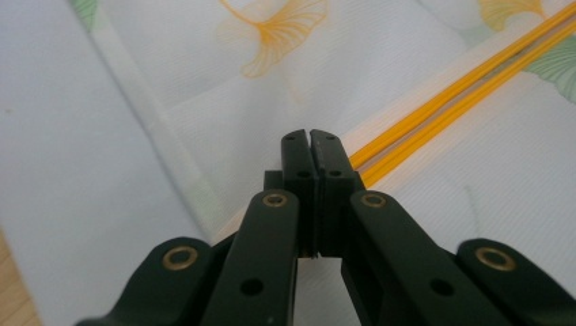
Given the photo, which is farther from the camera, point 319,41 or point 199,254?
point 319,41

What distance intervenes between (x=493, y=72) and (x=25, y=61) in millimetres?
214

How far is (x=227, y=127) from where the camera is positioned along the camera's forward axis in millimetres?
124

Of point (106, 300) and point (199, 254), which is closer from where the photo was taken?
point (199, 254)

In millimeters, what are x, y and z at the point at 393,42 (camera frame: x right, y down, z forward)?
(50, -58, 141)

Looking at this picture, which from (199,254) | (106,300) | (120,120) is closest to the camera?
(199,254)

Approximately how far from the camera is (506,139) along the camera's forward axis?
12.7 cm

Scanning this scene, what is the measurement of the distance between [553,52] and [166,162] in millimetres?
187

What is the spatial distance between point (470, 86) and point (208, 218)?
5.11 inches

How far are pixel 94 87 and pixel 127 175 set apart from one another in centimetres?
4.5

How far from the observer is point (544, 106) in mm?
133

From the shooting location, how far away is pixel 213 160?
0.119 metres

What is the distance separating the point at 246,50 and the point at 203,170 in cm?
6.0

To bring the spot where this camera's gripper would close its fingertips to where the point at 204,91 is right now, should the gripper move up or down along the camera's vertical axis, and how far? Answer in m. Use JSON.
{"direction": "up", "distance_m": 0.027}

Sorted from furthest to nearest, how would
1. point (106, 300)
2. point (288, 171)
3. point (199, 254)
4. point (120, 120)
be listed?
1. point (120, 120)
2. point (106, 300)
3. point (288, 171)
4. point (199, 254)

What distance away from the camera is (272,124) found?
0.412 feet

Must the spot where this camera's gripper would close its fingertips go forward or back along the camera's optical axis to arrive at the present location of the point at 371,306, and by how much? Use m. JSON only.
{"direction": "back", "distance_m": 0.043}

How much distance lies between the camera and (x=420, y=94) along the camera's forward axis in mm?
133

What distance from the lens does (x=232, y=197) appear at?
115mm

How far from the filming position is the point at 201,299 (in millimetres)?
51

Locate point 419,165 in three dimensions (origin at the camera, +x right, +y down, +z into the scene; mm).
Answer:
(54, 1, 122)

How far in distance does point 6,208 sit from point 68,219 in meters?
0.024

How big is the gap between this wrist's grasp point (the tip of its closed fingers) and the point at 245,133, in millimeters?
29

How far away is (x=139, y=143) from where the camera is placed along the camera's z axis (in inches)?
4.74

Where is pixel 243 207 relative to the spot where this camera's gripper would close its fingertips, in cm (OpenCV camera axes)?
(-2.2, 2.2, 0.7)

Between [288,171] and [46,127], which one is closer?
[288,171]

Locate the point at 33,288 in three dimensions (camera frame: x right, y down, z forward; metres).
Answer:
(-0.089, 0.044, 0.103)
